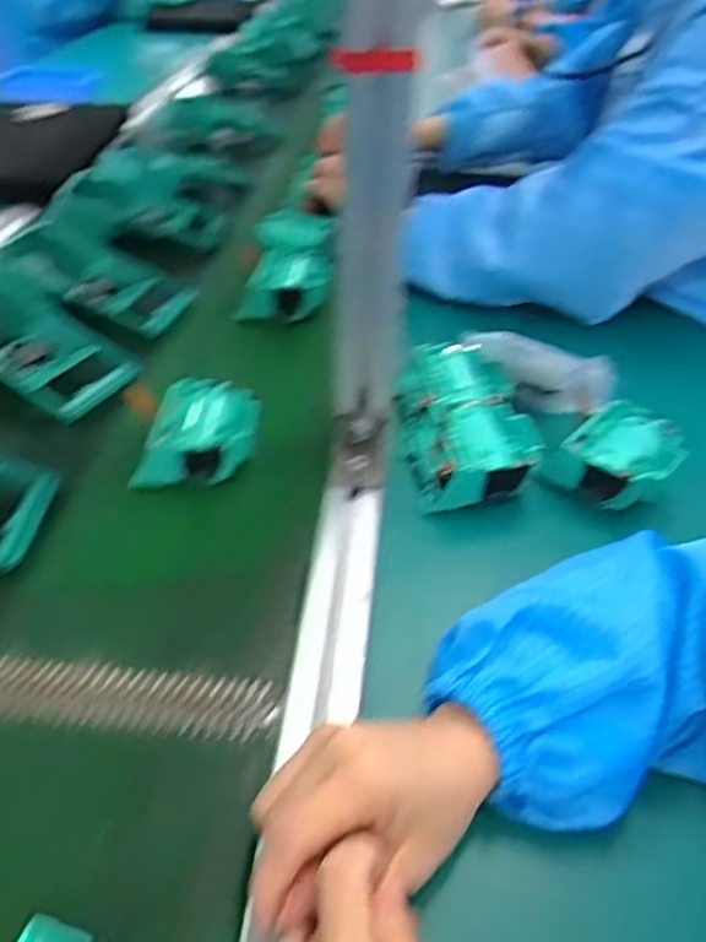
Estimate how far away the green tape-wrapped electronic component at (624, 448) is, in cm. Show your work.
Endpoints: (585, 491), (659, 417)
Physical span ~ 7.3 cm
Span in the image = sqrt((659 - 585)**2 + (491 - 417)**2) = 105 px
Focal length ~ 710 px
Depth = focal length * physical span / span in the image = 710 * 7.3 / 105 = 49.4 cm
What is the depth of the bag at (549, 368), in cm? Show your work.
Endpoints: (461, 337), (617, 379)
Physical span ~ 12.9 cm
Span in the image = sqrt((617 - 461)**2 + (379 - 337)**2) = 162 px
Depth = focal length * physical span / span in the image = 710 * 12.9 / 162 = 56.5 cm
